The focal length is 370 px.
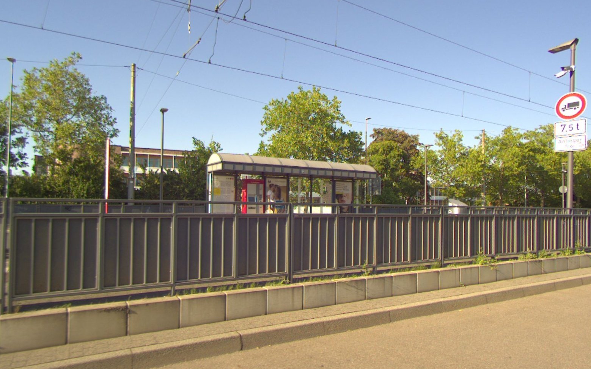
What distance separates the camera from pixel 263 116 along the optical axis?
36.0 m

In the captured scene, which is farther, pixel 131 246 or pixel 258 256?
pixel 258 256

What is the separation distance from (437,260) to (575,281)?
344 centimetres

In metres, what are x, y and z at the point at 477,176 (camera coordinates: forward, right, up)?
(47.25, 22.30, 0.90)

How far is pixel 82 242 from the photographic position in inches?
135

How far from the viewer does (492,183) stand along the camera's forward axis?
5572 centimetres

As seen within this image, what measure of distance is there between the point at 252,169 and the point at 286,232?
36.3 ft

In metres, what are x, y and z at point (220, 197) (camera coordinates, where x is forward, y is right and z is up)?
(16.49, -3.36, -0.57)

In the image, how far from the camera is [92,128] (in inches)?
968

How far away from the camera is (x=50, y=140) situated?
2541 centimetres

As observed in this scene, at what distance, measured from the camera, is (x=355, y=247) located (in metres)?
5.18

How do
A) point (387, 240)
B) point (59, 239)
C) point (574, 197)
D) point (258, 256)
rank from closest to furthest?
point (59, 239) < point (258, 256) < point (387, 240) < point (574, 197)

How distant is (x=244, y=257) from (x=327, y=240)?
1215 mm

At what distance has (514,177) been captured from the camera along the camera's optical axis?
5577 centimetres

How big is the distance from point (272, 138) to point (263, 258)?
30475 millimetres

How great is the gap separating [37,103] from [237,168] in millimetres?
23125

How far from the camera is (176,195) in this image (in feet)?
101

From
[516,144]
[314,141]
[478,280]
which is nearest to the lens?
[478,280]

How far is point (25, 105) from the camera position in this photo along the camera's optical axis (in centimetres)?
2407

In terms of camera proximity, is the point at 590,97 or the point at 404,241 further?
the point at 590,97

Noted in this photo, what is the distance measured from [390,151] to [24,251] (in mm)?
47354

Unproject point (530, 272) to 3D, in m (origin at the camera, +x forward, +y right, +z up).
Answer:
(7.29, 4.44, -1.60)

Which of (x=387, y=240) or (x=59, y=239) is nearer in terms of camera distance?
(x=59, y=239)
